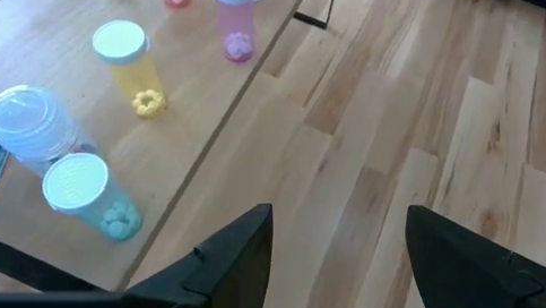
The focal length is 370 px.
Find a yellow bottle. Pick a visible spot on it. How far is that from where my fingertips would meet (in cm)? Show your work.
Where the fingertips would meet: at (347, 223), depth ≈ 11.0 cm
Yellow bottle: at (121, 44), depth ≈ 19.2 cm
Ahead = object depth - fingertip depth = 19.2 - 11.0 = 8.2 cm
Right of the fingertips ≈ -11.2 cm
Down from the fingertips ≈ -8.0 cm
Distance = sqrt(ahead^2 + right^2 + down^2) = sqrt(8.2^2 + (-11.2)^2 + (-8.0)^2) = 16.0 cm
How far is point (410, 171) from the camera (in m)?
0.42
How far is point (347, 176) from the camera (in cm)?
40.5
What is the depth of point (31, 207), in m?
0.21
